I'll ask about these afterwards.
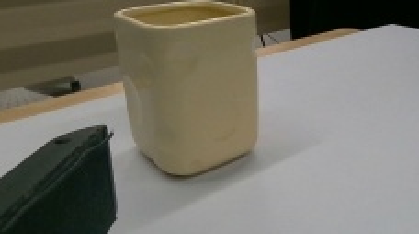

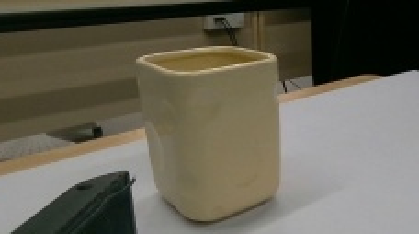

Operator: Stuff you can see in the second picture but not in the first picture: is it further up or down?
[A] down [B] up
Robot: [B] up
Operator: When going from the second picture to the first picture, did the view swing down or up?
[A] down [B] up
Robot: [A] down
